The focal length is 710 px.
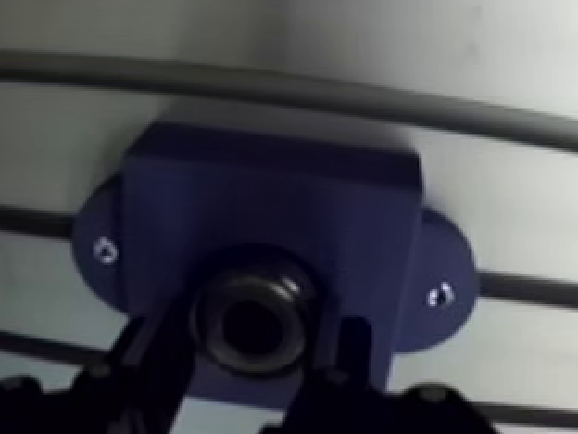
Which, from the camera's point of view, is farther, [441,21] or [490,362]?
[490,362]

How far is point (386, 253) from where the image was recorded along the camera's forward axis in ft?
0.580

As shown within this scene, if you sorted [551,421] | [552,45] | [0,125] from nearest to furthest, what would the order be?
1. [552,45]
2. [0,125]
3. [551,421]

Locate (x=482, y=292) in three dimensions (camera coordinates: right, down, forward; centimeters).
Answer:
(5.9, 2.3, 21.0)

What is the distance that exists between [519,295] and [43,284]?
15.3 centimetres

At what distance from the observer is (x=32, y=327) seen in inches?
9.19

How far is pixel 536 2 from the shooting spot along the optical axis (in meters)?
0.167

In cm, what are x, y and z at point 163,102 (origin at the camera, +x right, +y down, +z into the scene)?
(-3.5, -3.1, 19.3)

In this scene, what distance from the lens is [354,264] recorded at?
17.9cm

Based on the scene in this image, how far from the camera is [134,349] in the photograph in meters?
0.149

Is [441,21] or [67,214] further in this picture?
[67,214]

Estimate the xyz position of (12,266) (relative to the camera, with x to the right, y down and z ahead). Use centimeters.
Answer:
(-9.3, 1.5, 22.3)

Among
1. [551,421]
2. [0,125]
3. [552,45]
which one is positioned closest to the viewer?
[552,45]

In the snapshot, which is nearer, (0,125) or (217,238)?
(217,238)

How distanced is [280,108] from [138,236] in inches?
1.99

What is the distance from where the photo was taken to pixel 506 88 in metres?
0.178

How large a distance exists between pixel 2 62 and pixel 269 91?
0.082 m

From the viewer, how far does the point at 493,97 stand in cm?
17.9

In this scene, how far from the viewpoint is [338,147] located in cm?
18.7

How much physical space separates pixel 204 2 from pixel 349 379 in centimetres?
10.4

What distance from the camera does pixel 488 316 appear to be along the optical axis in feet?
0.687

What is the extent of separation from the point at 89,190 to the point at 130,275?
0.035 meters

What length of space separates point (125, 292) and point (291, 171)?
0.226 feet
